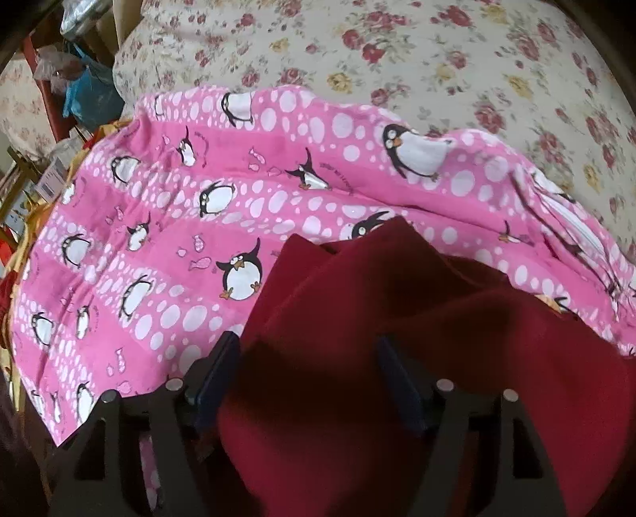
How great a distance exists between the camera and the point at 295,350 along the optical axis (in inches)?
4.37

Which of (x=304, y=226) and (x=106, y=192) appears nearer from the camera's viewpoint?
(x=304, y=226)

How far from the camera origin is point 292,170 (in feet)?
0.769

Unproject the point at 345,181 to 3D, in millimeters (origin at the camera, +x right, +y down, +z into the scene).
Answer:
(34, -80, 205)

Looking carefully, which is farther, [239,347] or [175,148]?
[175,148]

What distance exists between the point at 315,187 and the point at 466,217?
0.143m

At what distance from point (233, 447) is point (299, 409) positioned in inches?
1.68

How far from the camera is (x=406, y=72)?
0.143m

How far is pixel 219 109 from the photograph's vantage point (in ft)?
0.725

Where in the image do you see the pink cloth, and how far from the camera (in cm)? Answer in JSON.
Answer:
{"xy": [179, 219], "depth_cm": 25.9}

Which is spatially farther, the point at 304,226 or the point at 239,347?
the point at 304,226

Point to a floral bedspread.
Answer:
[437, 59]

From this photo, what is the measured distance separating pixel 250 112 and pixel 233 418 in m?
0.259

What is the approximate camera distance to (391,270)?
0.399ft

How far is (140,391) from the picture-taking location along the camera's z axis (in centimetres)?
14.5

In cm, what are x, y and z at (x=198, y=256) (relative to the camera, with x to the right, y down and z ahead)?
(-10.0, -1.4, 20.9)

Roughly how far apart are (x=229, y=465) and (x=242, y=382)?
0.056m

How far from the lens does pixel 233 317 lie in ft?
0.555

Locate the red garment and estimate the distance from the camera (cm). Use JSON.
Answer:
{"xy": [357, 318], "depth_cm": 11.2}

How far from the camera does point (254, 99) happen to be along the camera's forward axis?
193 mm

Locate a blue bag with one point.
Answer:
(92, 95)
